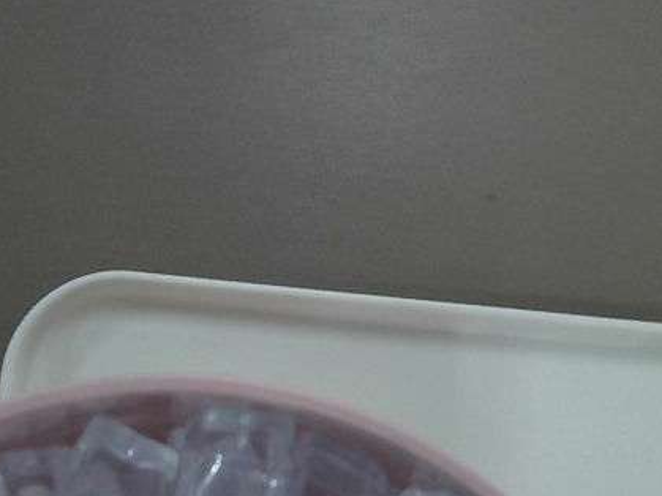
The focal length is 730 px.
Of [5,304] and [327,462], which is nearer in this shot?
[327,462]

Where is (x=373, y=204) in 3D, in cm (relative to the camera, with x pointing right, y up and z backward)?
(1.4, 1.4, -24.8)

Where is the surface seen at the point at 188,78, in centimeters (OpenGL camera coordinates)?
(-4.8, 5.7, -24.9)

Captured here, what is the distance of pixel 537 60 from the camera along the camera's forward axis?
26.6 centimetres

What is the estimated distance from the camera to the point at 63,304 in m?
0.221

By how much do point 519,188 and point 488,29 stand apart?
2.26 inches

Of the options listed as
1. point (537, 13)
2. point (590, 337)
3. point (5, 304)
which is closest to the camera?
point (5, 304)

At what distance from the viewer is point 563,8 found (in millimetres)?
271

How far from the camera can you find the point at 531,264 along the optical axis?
0.825ft

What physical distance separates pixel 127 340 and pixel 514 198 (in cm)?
13.7

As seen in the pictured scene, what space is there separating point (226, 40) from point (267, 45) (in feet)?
0.046

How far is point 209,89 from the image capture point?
0.816ft

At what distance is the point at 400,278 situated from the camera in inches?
9.64

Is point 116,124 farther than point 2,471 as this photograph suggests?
Yes

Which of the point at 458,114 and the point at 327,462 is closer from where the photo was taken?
the point at 327,462

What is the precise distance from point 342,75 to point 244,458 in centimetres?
14.5

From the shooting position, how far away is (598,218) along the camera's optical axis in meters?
0.258

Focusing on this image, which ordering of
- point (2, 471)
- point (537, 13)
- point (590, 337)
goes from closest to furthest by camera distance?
point (2, 471) → point (590, 337) → point (537, 13)

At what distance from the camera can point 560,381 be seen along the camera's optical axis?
243 mm

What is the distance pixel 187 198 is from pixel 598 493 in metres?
0.164

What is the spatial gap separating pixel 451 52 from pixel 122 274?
0.136 meters

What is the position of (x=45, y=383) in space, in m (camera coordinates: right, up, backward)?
(-0.089, -0.042, -0.220)

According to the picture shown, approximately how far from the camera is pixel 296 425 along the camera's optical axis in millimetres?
167
